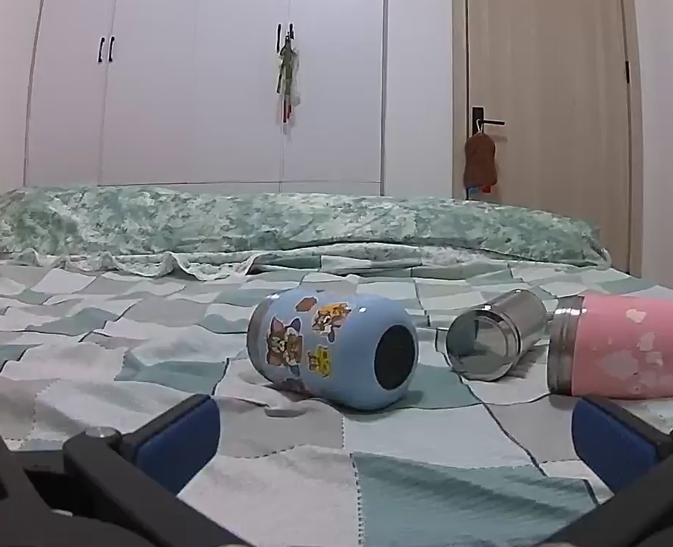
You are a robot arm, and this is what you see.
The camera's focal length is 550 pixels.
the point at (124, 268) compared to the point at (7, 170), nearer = The point at (124, 268)
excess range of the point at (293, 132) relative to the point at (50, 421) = 199 centimeters
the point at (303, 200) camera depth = 125 centimeters
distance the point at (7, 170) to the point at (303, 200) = 175 centimeters
